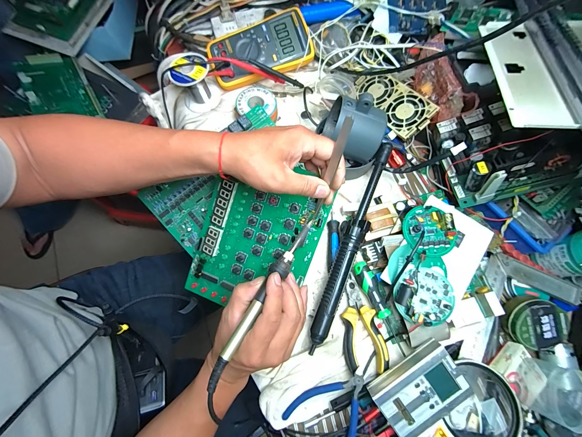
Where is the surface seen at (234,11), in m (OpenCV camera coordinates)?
(-0.114, -0.416, 0.510)

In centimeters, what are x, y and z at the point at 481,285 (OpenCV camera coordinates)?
(26.5, 9.3, 35.2)

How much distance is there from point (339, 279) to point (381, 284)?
0.08 m

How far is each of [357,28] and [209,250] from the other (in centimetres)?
48.9

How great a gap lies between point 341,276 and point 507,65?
1.032 ft

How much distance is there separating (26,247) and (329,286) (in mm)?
1245

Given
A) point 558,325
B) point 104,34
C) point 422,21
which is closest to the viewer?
point 558,325

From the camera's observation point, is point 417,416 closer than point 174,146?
No

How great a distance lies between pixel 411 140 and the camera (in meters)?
0.44

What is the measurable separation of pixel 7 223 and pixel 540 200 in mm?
1604

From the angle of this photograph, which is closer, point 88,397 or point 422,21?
point 88,397

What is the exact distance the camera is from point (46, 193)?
0.28 metres

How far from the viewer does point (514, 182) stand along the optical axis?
342 millimetres

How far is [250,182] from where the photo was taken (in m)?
0.26

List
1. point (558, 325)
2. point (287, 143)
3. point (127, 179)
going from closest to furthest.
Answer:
point (287, 143)
point (127, 179)
point (558, 325)

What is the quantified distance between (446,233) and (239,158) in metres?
0.29

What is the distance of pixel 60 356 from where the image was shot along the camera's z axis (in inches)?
10.85

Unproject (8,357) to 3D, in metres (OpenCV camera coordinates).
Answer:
(-0.248, 0.122, 0.222)

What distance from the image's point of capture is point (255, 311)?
0.28m

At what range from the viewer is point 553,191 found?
0.34 m

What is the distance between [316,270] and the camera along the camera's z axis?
38.1cm

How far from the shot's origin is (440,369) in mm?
297

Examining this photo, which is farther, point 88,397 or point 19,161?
point 88,397
